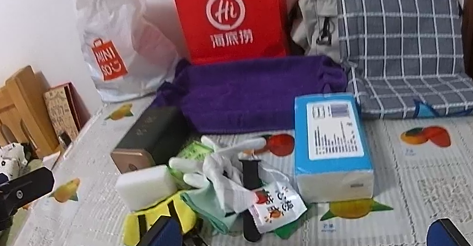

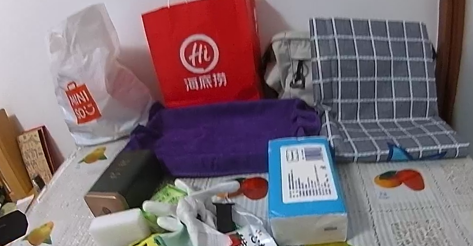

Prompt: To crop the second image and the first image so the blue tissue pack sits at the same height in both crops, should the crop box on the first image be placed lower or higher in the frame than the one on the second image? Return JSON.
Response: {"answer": "higher"}

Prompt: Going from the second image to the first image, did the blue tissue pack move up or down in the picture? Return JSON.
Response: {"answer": "up"}

